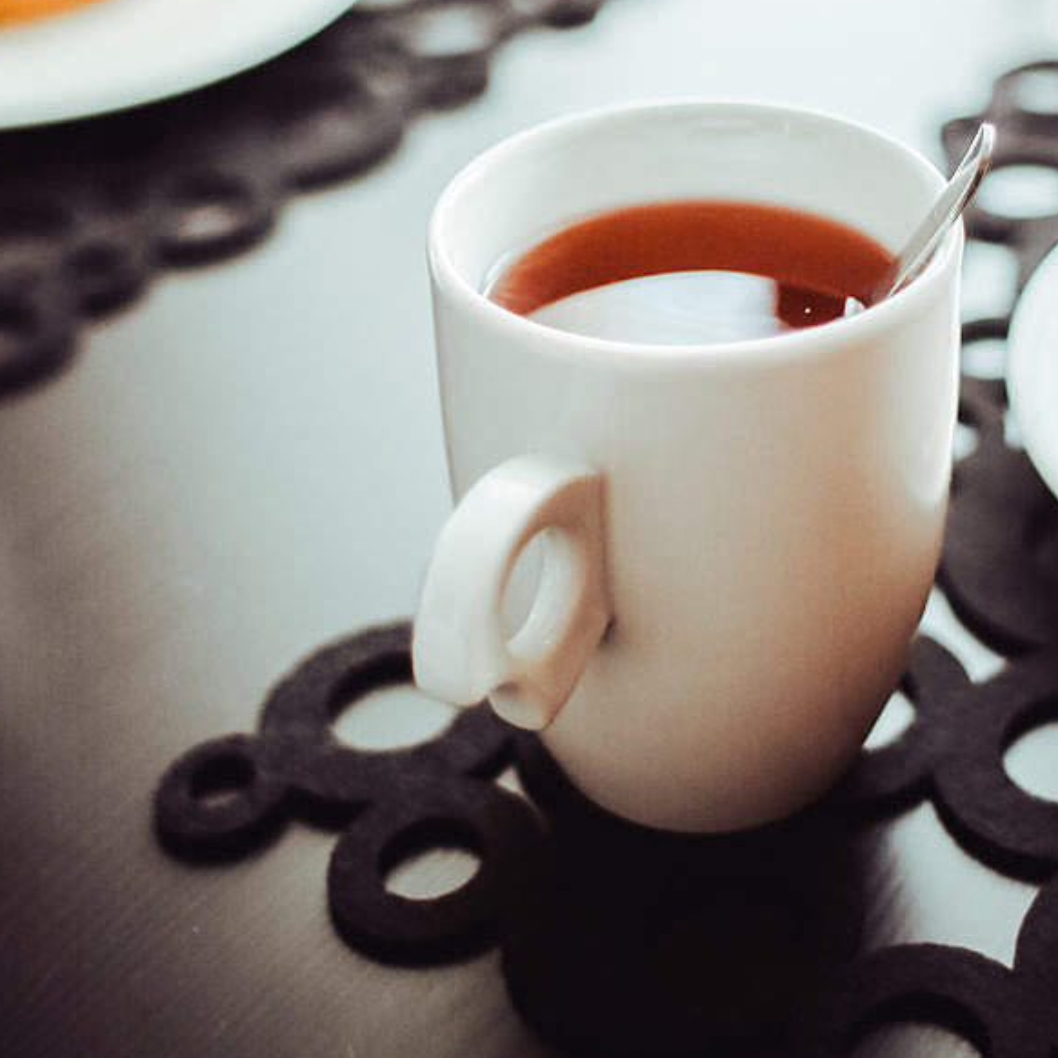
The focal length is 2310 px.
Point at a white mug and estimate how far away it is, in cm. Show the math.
Position in the image: (689, 479)
Edge pixels: (677, 828), (700, 102)
Span in the image = √((700 − 677)² + (828 − 102)²) = 726 px
True span ≈ 10.0 cm
Depth = focal length × true span ÷ span in the image = 2310 × 10.0 ÷ 726 = 31.8 cm
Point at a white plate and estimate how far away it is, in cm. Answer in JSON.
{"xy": [180, 8], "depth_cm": 56.2}
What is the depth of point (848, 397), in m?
0.309
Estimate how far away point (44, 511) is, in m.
0.414
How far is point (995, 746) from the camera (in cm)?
35.4
